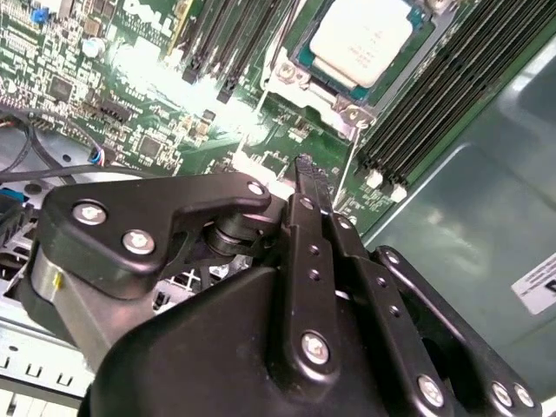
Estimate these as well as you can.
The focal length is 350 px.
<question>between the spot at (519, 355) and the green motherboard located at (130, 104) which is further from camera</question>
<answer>The green motherboard located at (130, 104)</answer>
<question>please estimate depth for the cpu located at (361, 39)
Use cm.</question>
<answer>18.0 cm</answer>
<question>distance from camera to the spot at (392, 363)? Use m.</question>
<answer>0.069 m</answer>
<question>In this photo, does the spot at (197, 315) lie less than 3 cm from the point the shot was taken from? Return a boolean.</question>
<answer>False</answer>
